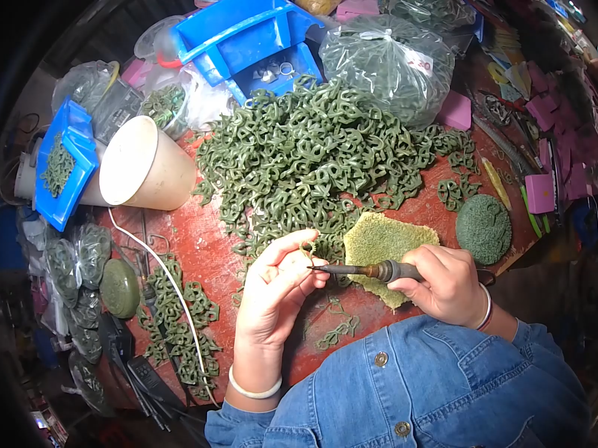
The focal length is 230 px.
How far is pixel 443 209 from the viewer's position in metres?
0.284

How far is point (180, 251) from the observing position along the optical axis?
32.3 centimetres

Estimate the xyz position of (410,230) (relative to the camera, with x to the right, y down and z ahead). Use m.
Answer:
(0.129, 0.007, 0.247)

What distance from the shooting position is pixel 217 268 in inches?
12.36

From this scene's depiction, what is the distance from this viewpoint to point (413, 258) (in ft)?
0.671

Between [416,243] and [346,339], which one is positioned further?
[346,339]

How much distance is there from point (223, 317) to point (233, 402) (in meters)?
0.127

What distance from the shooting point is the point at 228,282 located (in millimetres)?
309

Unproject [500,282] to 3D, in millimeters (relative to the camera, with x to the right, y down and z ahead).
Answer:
(1085, 311, 861)

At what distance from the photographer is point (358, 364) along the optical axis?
202mm

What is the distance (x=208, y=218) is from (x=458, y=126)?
1.368 feet

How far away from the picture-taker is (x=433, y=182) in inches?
11.38

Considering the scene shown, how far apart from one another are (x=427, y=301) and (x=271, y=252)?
0.573 feet

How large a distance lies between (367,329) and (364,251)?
0.384 feet

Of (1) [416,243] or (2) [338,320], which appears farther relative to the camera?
(2) [338,320]

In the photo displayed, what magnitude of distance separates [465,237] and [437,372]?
0.631 ft

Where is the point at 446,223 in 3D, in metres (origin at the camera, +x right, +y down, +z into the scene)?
(0.210, -0.002, 0.280)

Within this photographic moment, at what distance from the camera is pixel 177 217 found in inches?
12.97

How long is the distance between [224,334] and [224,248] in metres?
0.127

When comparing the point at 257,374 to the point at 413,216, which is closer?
the point at 257,374

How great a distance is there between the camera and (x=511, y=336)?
18.7 cm
